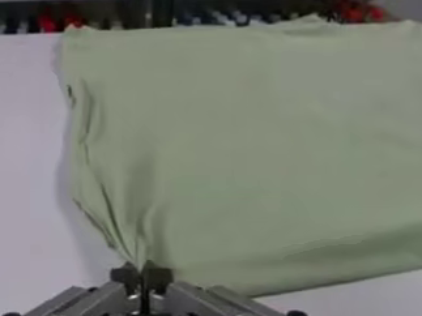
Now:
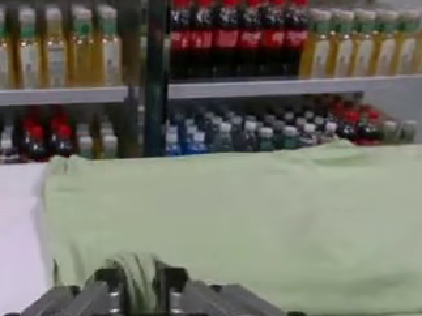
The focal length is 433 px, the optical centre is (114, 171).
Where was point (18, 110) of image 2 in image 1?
[33, 7]
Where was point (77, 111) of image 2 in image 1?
[89, 10]
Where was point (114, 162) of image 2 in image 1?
[116, 34]
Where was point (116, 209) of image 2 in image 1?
[115, 64]
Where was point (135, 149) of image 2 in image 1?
hidden
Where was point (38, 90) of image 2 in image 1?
out of view
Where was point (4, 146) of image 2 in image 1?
hidden
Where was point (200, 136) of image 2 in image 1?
hidden
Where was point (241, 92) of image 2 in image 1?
out of view
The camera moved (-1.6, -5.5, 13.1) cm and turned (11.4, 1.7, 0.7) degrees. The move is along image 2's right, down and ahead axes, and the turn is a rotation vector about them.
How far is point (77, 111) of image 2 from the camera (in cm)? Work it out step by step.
Same point in image 1: (89, 10)
Lens distortion: small
Corrected for the turn = (89, 10) rotated by (-11.4, -1.7, -0.7) degrees = (76, 103)
Parallax in y = 103 - 111 = -8 px, too small to triangulate
Estimated depth: about 140.0 cm
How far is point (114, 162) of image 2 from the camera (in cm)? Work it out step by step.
Same point in image 1: (116, 34)
Lens distortion: small
Corrected for the turn = (116, 34) rotated by (-11.4, -1.7, -0.7) degrees = (102, 124)
Parallax in y = 124 - 162 = -38 px
Pixels from centre = 124 - 171 = -47 px
Depth = (focal length * move down - pixels from centre * move ahead) / parallax = (433 * (-5.5) - (-47) * 13.1) / (-38) = (-2381.5 - (-615.7)) / (-38) = -1765.8 / (-38) = 46.5 cm
